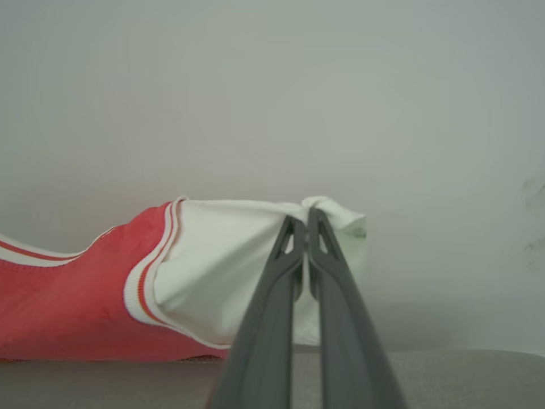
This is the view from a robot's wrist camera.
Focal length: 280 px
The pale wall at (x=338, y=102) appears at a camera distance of 27.6 centimeters.
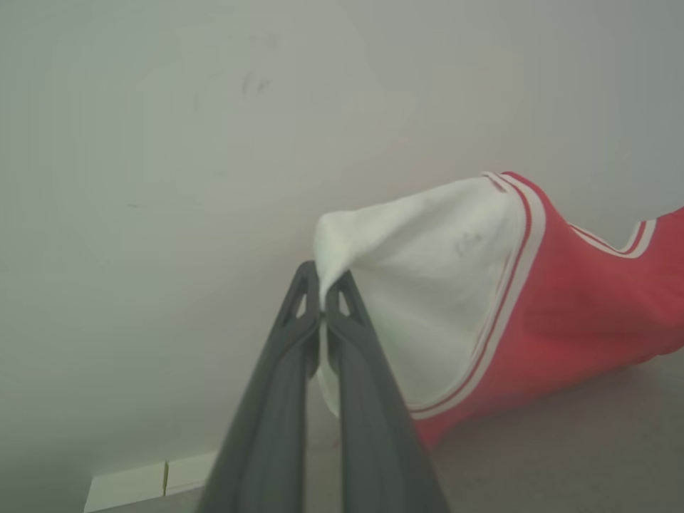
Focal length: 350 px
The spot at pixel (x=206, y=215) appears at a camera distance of 31.5 centimeters.
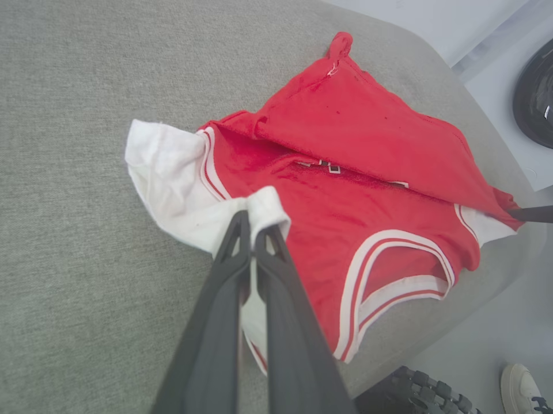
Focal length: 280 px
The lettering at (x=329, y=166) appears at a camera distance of 25.3 centimeters.
